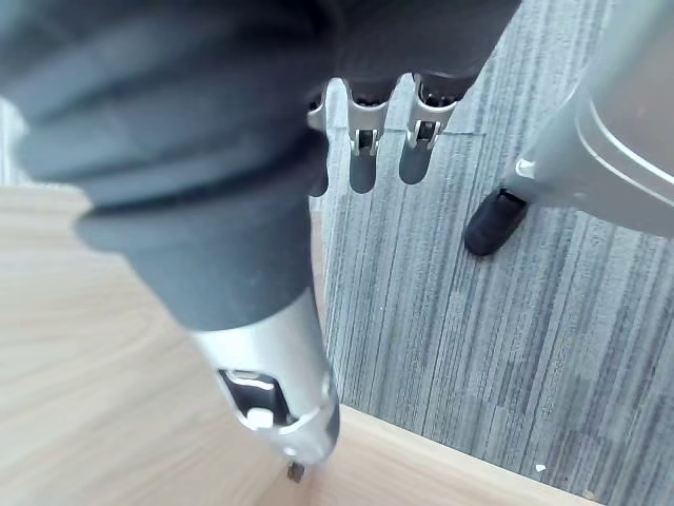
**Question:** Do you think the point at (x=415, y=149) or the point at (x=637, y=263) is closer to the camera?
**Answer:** point at (x=415, y=149)

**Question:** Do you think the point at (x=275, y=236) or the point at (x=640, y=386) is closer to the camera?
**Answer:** point at (x=275, y=236)

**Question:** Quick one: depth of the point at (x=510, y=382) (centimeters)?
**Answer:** 57.3

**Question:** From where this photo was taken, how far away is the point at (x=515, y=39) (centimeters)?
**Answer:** 50.8

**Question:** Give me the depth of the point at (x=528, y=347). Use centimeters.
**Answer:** 55.4

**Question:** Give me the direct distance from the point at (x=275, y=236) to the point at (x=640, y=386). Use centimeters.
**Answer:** 69.7

